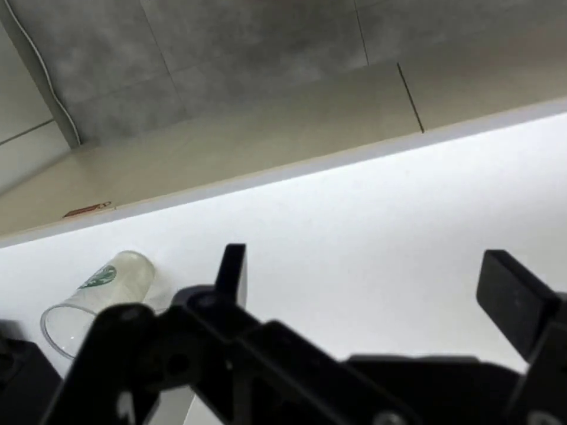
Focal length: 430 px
Q1. Locate the cup and estimate the distance from the camera (centimeters).
A1. x=110, y=283, 54 centimeters

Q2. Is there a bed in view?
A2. no

